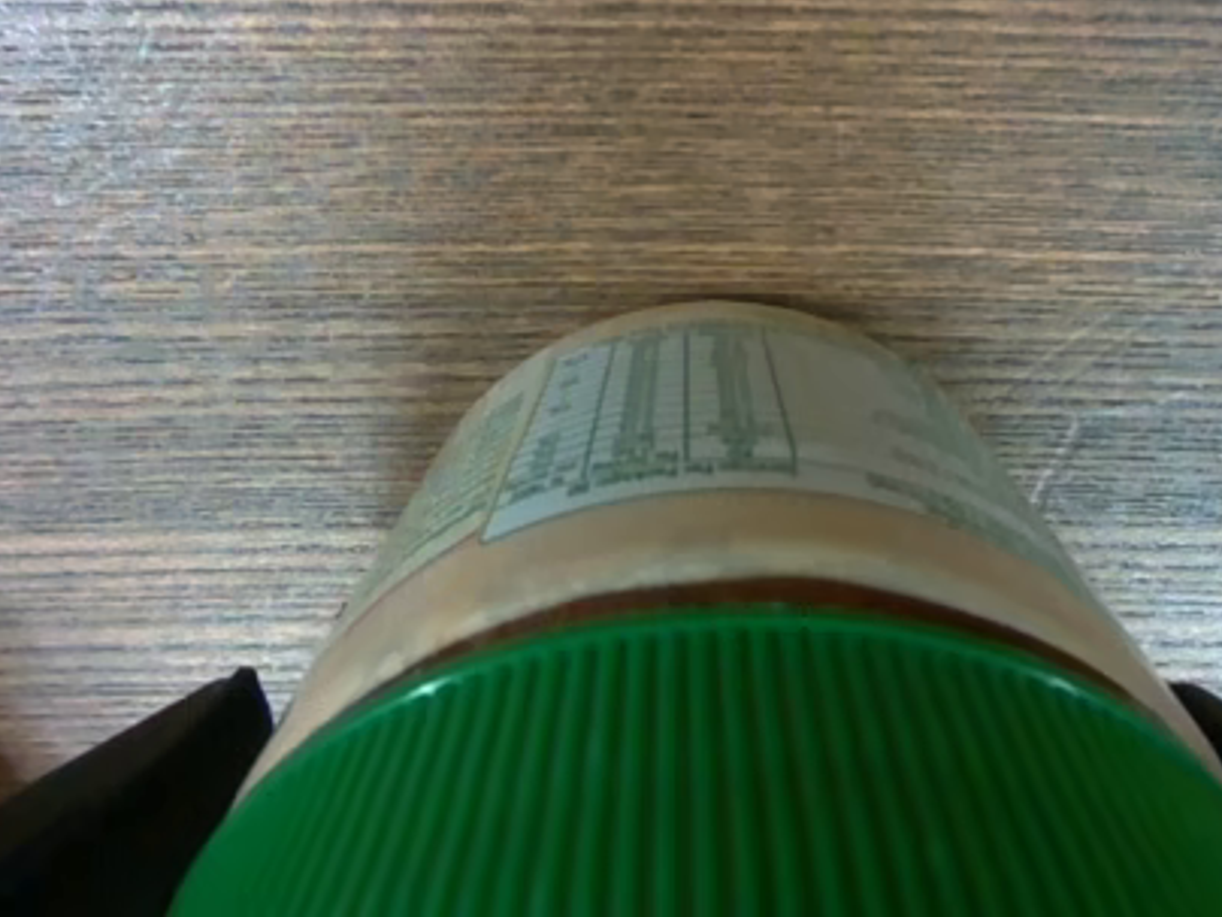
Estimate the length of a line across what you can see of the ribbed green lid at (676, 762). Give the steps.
Physical span: about 5.8 cm
Opposite edges: (288, 762), (1196, 762)
Span in the image = 1196 - 288 = 908 px
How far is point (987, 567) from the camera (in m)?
0.07
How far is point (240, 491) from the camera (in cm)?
11.3
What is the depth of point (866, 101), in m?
0.10
